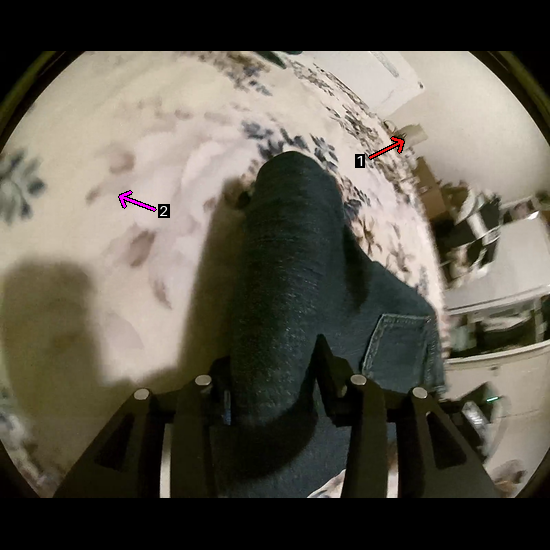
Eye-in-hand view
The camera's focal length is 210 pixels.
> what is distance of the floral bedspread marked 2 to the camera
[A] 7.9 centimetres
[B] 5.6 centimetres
A
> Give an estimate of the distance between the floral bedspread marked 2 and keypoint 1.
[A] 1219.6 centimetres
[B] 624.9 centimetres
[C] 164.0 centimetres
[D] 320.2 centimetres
C
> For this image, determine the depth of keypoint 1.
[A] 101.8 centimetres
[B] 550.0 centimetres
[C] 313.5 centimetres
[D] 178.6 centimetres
A
